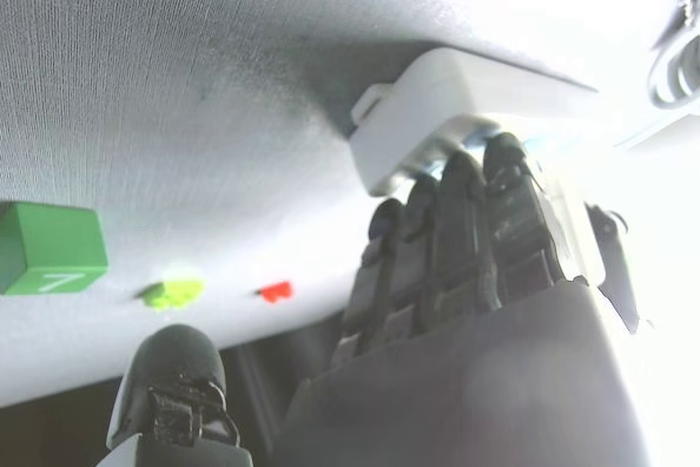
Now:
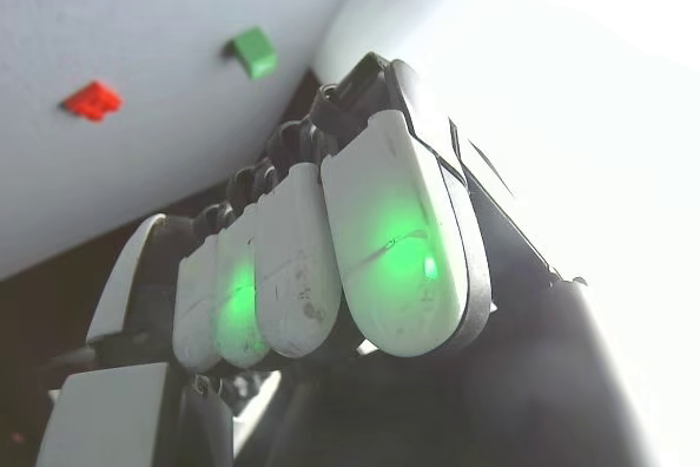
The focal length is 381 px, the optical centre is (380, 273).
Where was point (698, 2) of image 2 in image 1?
out of view
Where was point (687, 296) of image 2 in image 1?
out of view
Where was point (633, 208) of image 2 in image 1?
[686, 443]
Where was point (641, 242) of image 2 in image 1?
out of view
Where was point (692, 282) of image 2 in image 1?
out of view
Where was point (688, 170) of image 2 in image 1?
out of view
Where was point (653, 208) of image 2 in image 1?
out of view
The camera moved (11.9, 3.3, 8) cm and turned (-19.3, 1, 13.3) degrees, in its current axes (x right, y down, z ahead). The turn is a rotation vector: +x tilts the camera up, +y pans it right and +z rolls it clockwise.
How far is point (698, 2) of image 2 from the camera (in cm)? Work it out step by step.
Same point in image 1: out of view, so can't triangulate
Estimated depth ≈ 37.9 cm
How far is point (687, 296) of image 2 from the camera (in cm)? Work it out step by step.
Same point in image 1: out of view, so can't triangulate
Estimated depth ≈ 49.6 cm
